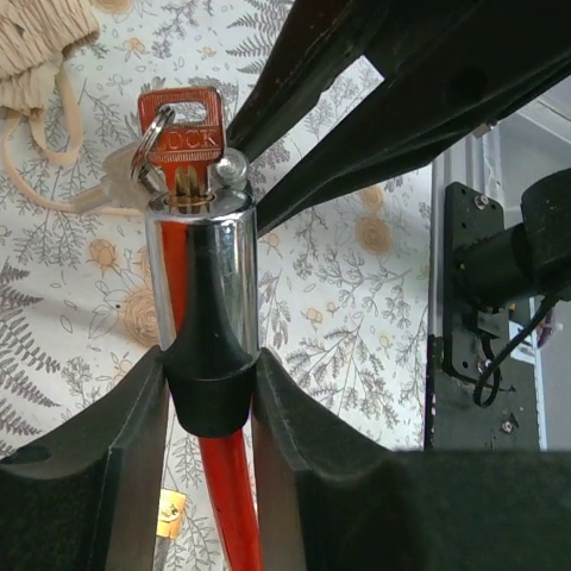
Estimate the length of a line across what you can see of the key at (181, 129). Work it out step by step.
Actual size ≈ 2.3 cm
Edges: (179, 88), (185, 199)
Apparent size = √((185 - 179)² + (199 - 88)²) = 111 px
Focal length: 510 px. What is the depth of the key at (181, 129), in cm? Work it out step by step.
Distance = focal length × actual size / apparent size = 510 × 2.3 / 111 = 10.6 cm
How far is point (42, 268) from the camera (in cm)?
32.8
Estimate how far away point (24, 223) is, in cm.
33.3
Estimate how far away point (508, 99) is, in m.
0.136
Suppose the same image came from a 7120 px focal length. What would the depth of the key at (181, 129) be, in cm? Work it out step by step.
Distance = focal length × actual size / apparent size = 7120 × 2.3 / 111 = 147.5 cm
